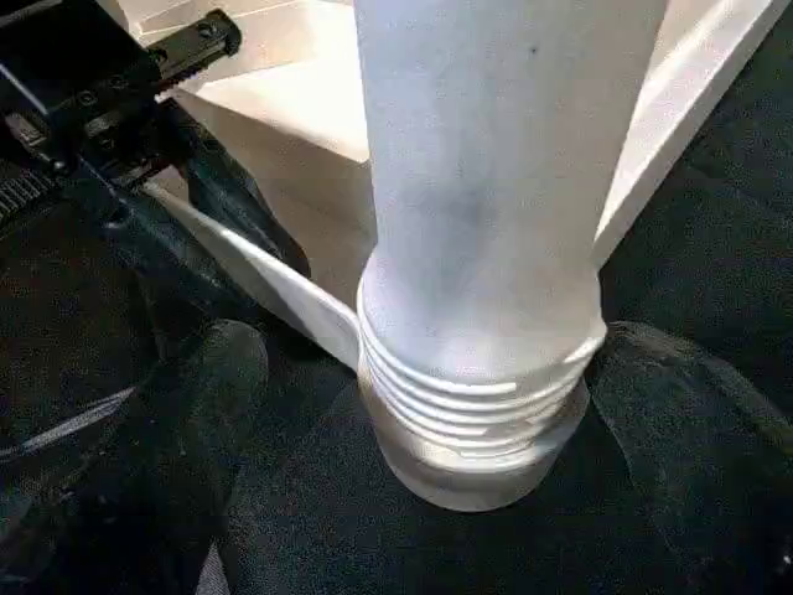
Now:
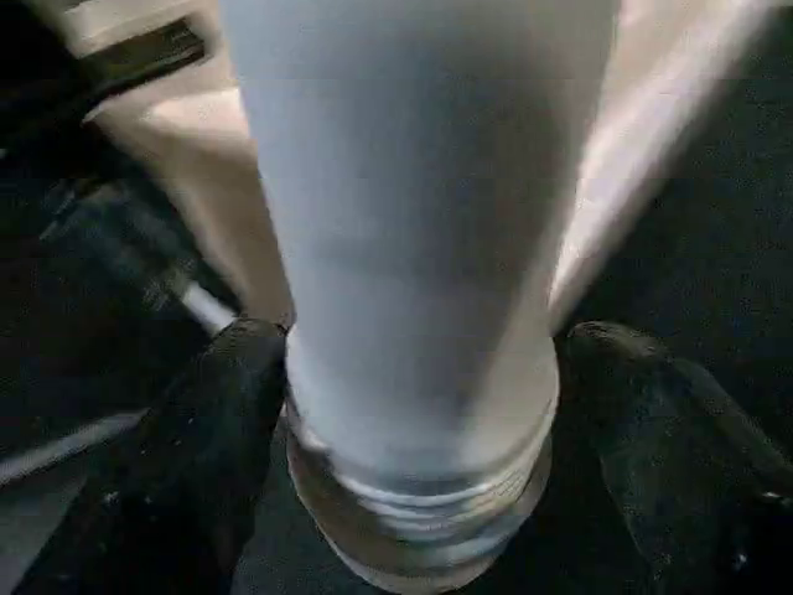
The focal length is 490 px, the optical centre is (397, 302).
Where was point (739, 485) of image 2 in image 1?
on the gripper
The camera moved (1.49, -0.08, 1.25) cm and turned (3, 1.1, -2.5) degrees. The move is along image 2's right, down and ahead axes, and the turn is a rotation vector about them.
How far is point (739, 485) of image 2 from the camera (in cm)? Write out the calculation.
Match in image 1: it moves with the camera, so can't triangulate
Depth by eye ≈ 5.8 cm
